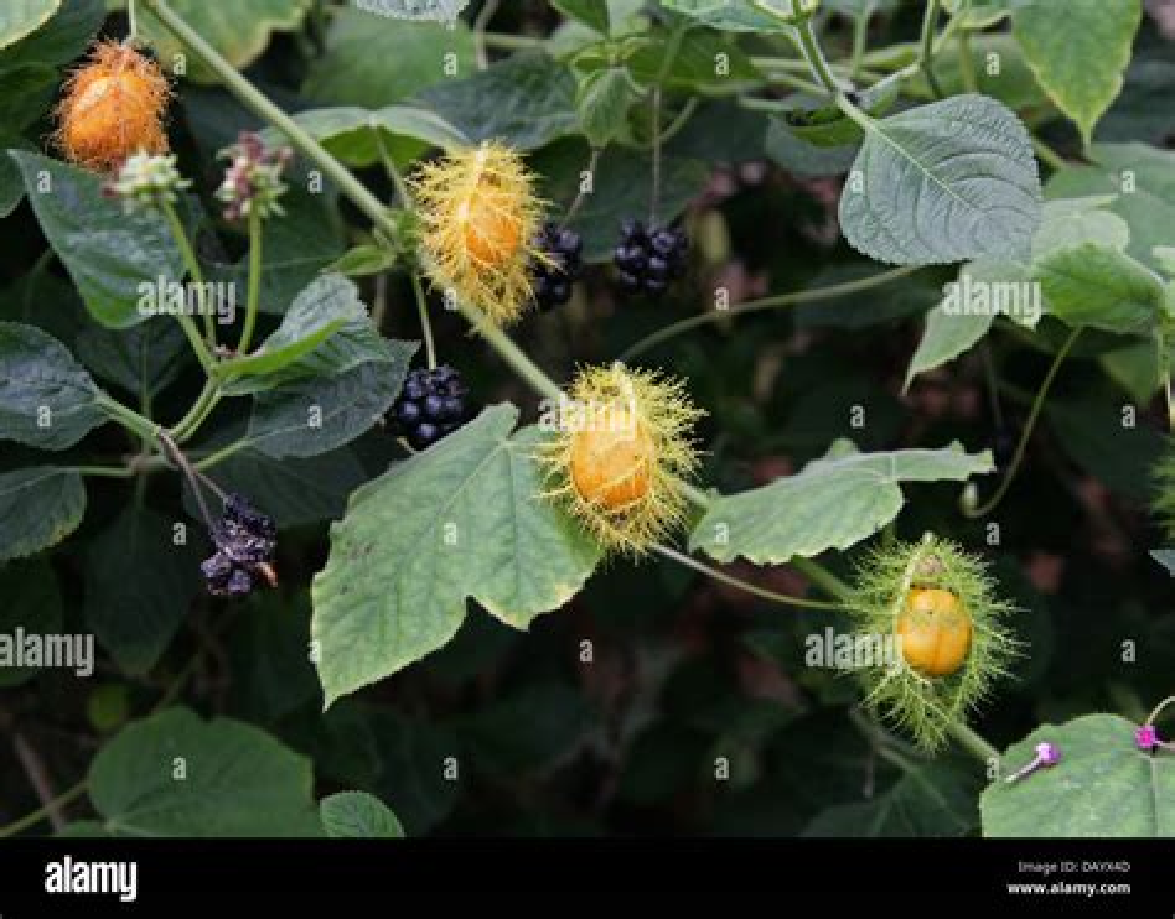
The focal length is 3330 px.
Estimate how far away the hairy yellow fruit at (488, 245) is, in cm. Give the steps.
Edge pixels: (499, 142), (501, 327)
Real size: about 4.8 cm
Apparent size = sqrt((501 - 499)^2 + (327 - 142)^2) = 185 px
Distance from the camera = focal length * real size / apparent size = 3330 * 4.8 / 185 = 86.4 cm
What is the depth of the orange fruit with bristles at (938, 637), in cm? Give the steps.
Edge pixels: (934, 587), (934, 678)
Real size: about 2.2 cm
Apparent size = 678 - 587 = 91 px
Distance from the camera = focal length * real size / apparent size = 3330 * 2.2 / 91 = 80.5 cm
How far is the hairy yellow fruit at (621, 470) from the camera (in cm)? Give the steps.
Edge pixels: (620, 362), (620, 552)
Real size: about 4.7 cm
Apparent size = 552 - 362 = 190 px
Distance from the camera = focal length * real size / apparent size = 3330 * 4.7 / 190 = 82.4 cm
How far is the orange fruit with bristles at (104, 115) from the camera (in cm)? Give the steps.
Edge pixels: (111, 41), (111, 172)
Real size: about 3.3 cm
Apparent size = 172 - 41 = 131 px
Distance from the camera = focal length * real size / apparent size = 3330 * 3.3 / 131 = 83.9 cm
